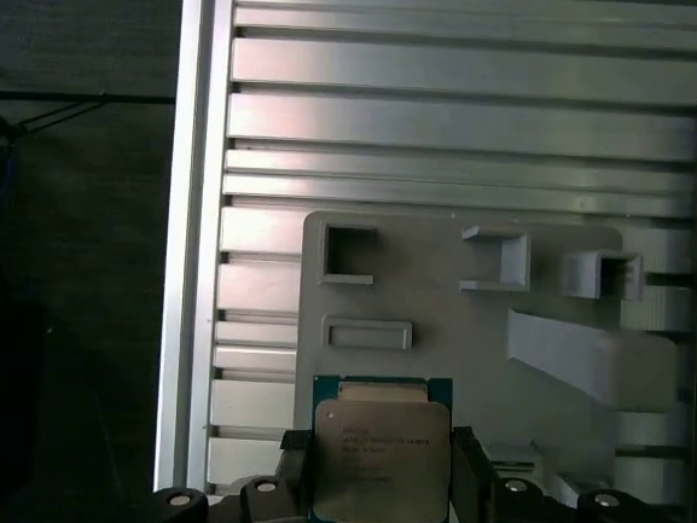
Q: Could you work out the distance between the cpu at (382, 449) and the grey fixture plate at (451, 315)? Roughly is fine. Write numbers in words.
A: one hundred eighty-five millimetres
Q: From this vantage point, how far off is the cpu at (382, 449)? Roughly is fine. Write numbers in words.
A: one hundred fifty millimetres
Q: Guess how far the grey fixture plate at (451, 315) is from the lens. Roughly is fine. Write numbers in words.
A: three hundred twenty-three millimetres
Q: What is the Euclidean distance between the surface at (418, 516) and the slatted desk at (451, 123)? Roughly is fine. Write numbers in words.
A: two hundred sixty-one millimetres
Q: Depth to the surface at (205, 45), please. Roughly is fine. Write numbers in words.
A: three hundred thirty-nine millimetres
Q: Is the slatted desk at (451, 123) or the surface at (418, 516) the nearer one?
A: the surface at (418, 516)
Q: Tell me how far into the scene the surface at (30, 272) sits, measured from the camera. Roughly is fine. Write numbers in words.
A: one thousand one hundred ninety-four millimetres
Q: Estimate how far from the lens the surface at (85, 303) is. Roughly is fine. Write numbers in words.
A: one thousand one hundred ninety-two millimetres
